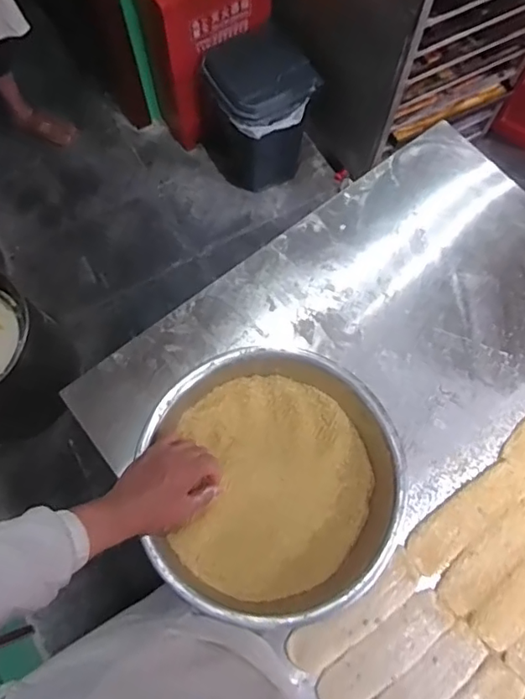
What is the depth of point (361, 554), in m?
0.653
